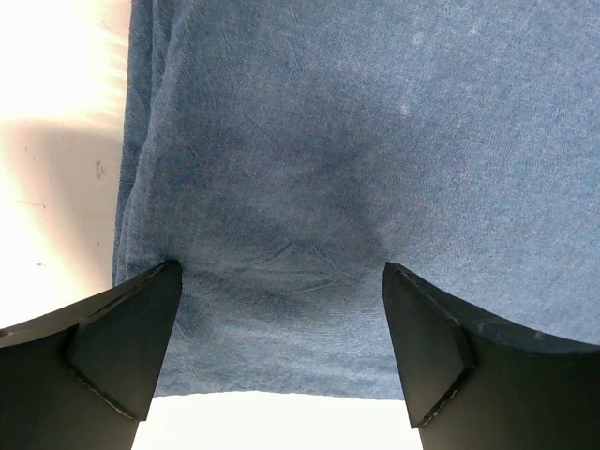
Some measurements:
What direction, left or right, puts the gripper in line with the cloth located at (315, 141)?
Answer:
right
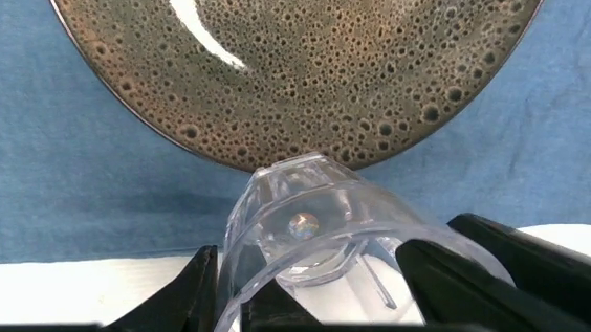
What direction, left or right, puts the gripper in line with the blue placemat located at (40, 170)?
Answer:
left
